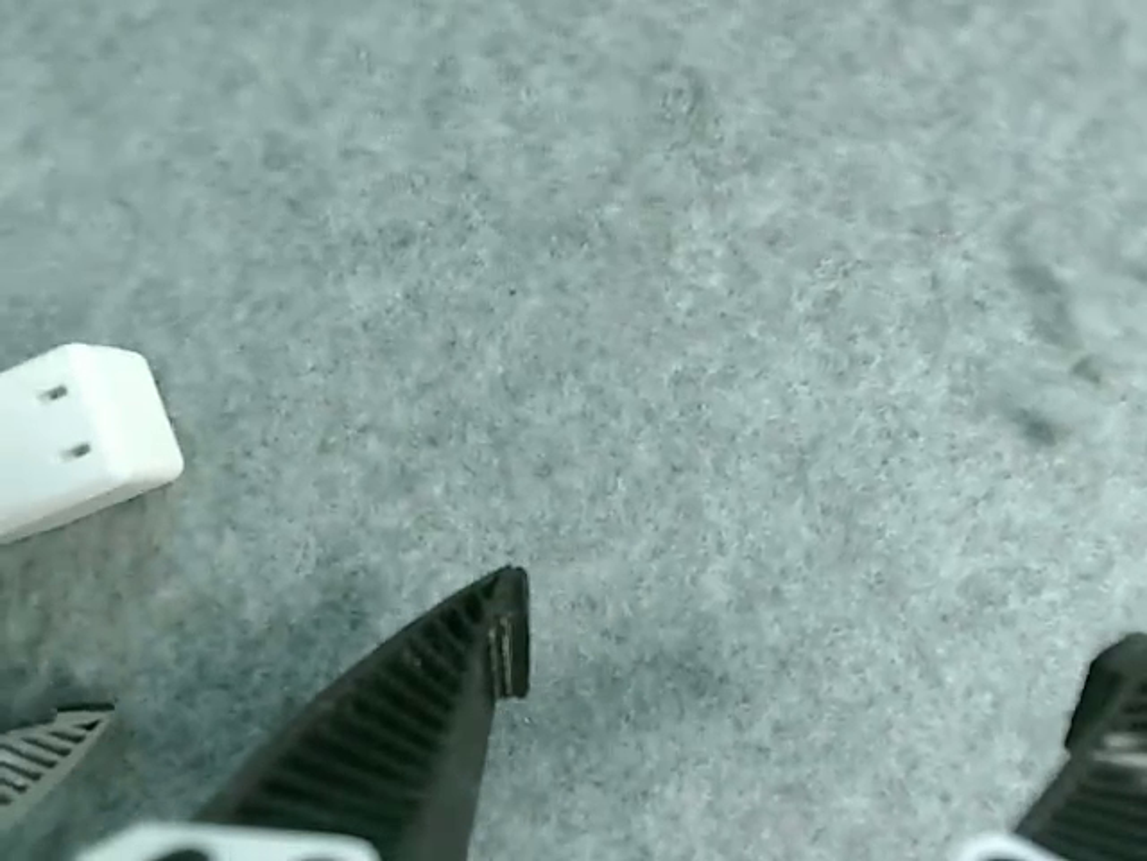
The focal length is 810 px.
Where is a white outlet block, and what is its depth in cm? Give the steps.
Position in the image: (81, 433)
Opposite edges: (38, 356), (96, 510)
Span in pixels = √((96 − 38)² + (510 − 356)²) = 165 px
Actual span ≈ 3.2 cm
Distance = focal length × actual span ÷ span in pixels = 810 × 3.2 ÷ 165 = 15.7 cm
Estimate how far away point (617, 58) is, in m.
0.189
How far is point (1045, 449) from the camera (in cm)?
17.9
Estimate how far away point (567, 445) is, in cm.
17.8
